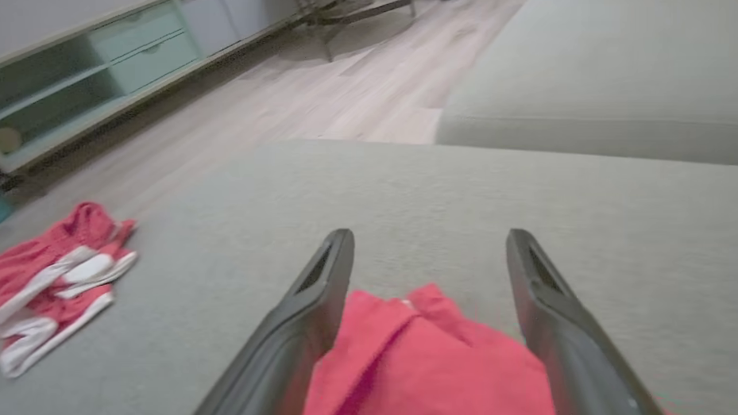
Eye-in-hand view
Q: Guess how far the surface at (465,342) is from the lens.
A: 18.9 cm
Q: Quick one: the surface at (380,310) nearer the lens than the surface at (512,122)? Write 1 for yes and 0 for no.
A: 1
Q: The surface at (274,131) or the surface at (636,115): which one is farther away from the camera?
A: the surface at (274,131)
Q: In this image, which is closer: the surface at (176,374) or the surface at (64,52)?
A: the surface at (176,374)
